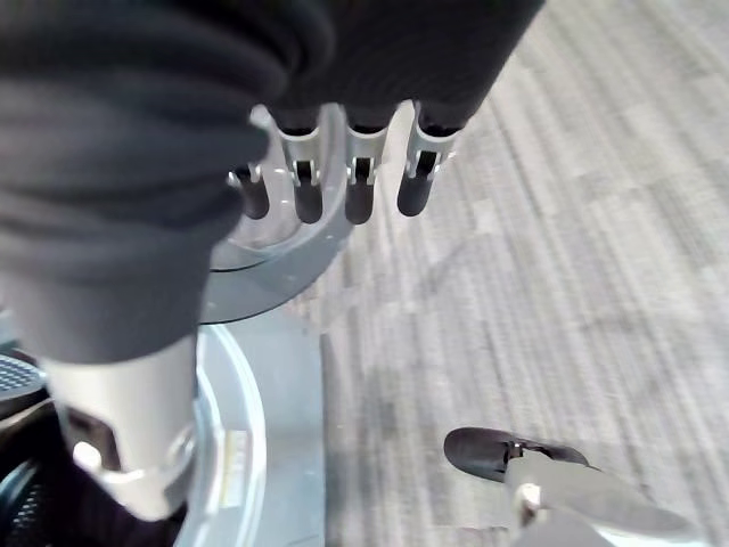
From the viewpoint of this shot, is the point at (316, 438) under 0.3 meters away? No
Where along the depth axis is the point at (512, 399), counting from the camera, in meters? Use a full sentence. Seen from the camera, the point at (512, 399) lies at a depth of 0.584 meters.
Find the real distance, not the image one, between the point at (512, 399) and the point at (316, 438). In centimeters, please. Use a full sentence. The distance from the point at (512, 399) to the point at (316, 438) is 35.1 centimeters.
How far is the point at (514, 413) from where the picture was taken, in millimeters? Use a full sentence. Looking through the camera, the point at (514, 413) is about 576 millimeters away.
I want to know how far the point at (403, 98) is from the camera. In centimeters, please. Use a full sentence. The distance from the camera to the point at (403, 98) is 7.7 centimeters.
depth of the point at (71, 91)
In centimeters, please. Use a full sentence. The point at (71, 91) appears at a camera distance of 4.4 centimeters.
